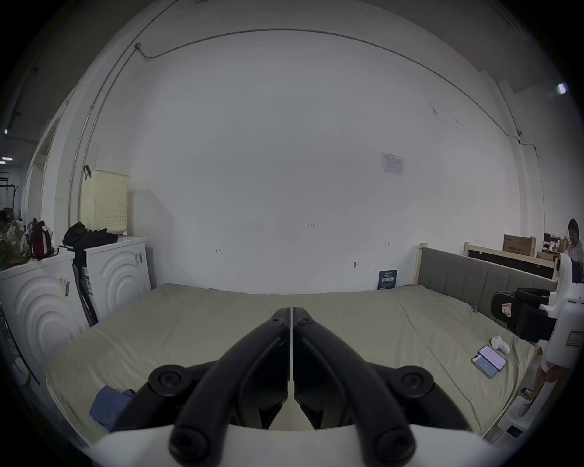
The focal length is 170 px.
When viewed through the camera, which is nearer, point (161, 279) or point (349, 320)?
point (349, 320)

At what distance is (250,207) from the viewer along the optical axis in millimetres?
1134

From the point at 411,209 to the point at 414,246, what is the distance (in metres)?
0.303

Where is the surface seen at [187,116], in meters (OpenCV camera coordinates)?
(-0.876, -0.985, 1.050)

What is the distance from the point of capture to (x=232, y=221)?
113.4 centimetres

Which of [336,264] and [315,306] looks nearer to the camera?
[315,306]

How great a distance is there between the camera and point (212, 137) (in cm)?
108.1

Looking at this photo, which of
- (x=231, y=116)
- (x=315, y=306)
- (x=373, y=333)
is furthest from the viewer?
(x=231, y=116)

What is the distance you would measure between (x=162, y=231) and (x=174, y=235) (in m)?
0.127

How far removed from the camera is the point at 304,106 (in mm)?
1092

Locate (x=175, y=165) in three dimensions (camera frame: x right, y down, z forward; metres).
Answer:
(-0.911, -0.535, 1.083)

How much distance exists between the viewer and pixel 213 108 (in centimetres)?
105.6

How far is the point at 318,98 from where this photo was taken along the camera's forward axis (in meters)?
1.089

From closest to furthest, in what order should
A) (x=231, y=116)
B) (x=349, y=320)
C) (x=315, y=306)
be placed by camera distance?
(x=349, y=320), (x=315, y=306), (x=231, y=116)

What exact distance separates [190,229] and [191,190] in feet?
0.925

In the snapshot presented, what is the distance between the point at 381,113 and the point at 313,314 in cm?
161.9

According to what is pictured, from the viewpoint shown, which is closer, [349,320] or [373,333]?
[373,333]

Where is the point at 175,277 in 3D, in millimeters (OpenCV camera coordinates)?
(-919, 338, 1137)

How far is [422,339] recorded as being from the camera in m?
0.510

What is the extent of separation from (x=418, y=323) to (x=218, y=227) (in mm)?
1332

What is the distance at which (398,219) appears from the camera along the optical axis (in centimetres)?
119.4

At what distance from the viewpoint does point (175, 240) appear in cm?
112.3

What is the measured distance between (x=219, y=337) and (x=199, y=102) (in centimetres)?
167.8
